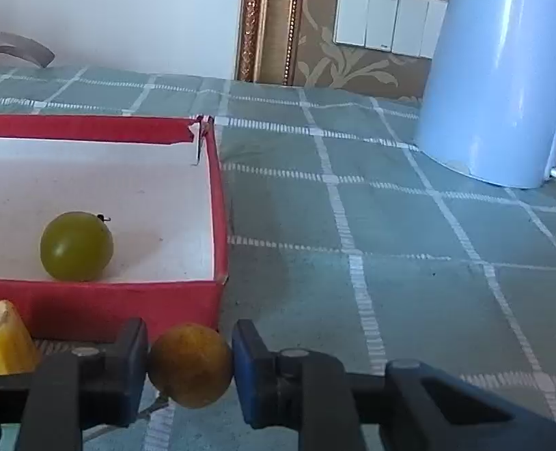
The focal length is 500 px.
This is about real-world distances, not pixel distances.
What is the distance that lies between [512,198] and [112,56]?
631 millimetres

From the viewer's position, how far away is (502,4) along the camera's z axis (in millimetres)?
403

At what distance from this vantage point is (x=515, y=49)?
16.23 inches

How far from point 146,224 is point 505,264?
0.236m

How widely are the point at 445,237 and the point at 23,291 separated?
0.888 ft

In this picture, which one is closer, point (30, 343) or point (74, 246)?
point (30, 343)

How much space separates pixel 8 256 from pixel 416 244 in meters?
0.248

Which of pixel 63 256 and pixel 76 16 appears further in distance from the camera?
pixel 76 16

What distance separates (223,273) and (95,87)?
0.411 metres

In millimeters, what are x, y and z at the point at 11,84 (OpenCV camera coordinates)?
(-304, -164, 514)

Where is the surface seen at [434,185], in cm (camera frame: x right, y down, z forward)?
(13.5, -3.2, 42.2)

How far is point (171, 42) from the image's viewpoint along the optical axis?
2.487 ft

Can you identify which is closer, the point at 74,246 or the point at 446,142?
the point at 74,246

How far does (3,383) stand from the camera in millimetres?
81

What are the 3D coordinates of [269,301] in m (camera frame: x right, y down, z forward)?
(-0.004, 0.038, 0.255)

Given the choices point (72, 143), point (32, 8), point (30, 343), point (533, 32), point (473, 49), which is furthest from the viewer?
point (32, 8)

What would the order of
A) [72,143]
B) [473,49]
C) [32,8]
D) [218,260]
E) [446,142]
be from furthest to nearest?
[32,8] > [446,142] > [473,49] > [72,143] > [218,260]

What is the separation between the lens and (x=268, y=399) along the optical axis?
9.7cm

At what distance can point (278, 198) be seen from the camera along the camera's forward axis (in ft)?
1.175

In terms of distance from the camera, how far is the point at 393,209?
1.208ft

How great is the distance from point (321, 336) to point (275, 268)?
0.057 meters

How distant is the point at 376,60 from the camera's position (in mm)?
710

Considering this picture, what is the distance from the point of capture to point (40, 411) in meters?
0.068
